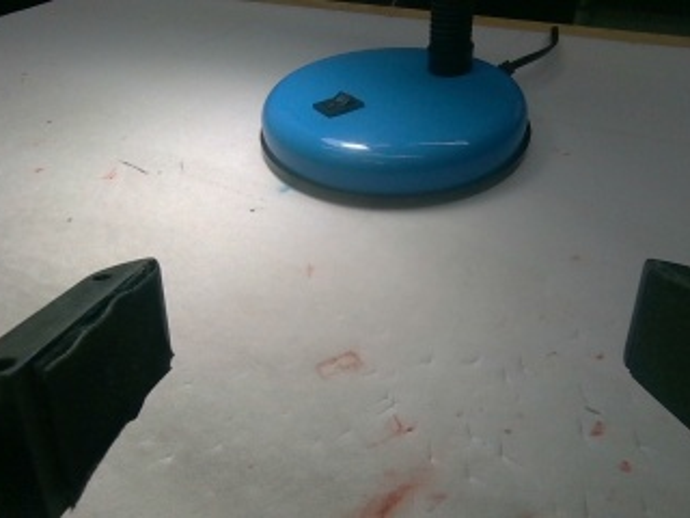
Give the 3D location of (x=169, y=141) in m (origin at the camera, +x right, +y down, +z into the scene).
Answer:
(-0.100, -0.067, 0.269)

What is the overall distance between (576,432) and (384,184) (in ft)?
0.39

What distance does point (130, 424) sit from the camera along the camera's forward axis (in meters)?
0.14

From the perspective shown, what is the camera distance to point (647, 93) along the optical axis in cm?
27.7

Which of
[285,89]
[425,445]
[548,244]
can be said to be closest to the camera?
[425,445]

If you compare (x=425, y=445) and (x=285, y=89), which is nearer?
(x=425, y=445)

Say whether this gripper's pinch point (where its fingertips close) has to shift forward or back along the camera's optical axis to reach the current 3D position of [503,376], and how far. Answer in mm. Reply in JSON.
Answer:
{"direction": "forward", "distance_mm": 27}

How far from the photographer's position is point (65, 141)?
276 mm

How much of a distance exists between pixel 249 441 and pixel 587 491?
88mm

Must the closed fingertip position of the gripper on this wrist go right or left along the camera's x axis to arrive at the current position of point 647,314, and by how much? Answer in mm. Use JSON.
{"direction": "right", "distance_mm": 42}

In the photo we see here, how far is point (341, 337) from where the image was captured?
155 mm

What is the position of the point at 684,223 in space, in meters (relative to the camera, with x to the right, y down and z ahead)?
(0.139, -0.015, 0.186)

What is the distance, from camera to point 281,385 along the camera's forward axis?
143 mm

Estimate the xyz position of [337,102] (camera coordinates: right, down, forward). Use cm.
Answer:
(-0.4, -7.6, 22.9)

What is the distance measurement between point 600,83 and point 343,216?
209mm

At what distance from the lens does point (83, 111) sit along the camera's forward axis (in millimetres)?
308

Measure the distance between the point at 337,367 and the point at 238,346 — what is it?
34mm

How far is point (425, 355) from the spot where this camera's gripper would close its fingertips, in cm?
4.4

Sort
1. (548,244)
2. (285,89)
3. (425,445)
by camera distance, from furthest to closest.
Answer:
(285,89)
(548,244)
(425,445)

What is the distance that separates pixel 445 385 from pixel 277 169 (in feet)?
0.47

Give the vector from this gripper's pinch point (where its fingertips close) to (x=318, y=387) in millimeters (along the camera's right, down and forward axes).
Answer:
(-20, 30, 29)

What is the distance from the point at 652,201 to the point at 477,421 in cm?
13.7

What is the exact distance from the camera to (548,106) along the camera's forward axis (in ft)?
0.89

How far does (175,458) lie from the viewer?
12.8 cm

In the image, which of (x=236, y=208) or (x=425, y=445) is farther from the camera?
(x=236, y=208)

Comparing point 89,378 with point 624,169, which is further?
point 624,169

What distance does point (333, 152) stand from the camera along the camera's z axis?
0.674 feet
